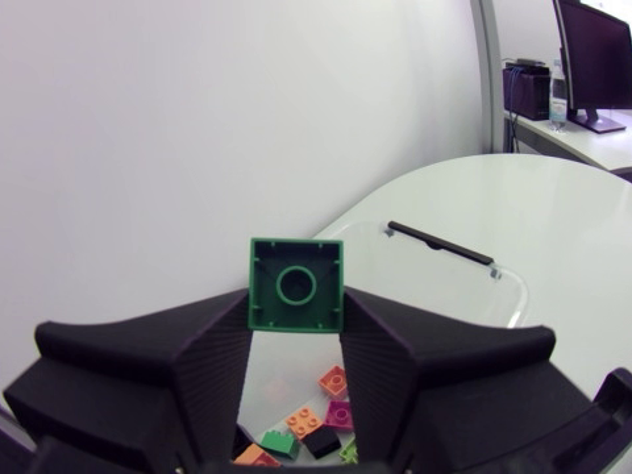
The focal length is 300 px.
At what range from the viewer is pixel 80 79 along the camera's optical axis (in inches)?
9.47

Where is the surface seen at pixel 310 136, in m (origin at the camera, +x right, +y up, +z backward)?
(-0.010, 0.190, -0.543)

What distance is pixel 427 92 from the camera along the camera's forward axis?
820 millimetres

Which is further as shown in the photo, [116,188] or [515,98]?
[515,98]

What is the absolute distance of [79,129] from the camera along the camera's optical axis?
26.6cm

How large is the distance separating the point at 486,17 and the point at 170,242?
36.83 inches

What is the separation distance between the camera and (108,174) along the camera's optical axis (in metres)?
0.314

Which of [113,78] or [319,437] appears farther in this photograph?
[113,78]

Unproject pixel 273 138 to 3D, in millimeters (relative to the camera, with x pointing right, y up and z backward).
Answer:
(-72, 168, -488)

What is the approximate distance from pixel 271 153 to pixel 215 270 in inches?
8.75

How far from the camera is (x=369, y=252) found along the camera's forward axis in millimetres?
302

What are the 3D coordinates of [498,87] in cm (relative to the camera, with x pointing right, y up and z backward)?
(54.1, 41.7, -67.0)

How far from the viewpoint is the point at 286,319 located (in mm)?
102

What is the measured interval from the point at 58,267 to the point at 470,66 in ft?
5.154

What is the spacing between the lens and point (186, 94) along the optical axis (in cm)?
35.9

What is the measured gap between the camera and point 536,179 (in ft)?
1.982

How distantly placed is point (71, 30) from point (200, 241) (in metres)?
0.369

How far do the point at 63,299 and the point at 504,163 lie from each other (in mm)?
1014

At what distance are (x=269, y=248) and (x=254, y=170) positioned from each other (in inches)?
15.89

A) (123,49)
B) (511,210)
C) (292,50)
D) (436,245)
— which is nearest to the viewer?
(436,245)

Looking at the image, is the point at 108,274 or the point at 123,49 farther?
the point at 108,274

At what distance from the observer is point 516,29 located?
3.910ft

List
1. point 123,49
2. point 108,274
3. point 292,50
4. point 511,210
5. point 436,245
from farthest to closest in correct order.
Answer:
1. point 511,210
2. point 292,50
3. point 108,274
4. point 123,49
5. point 436,245
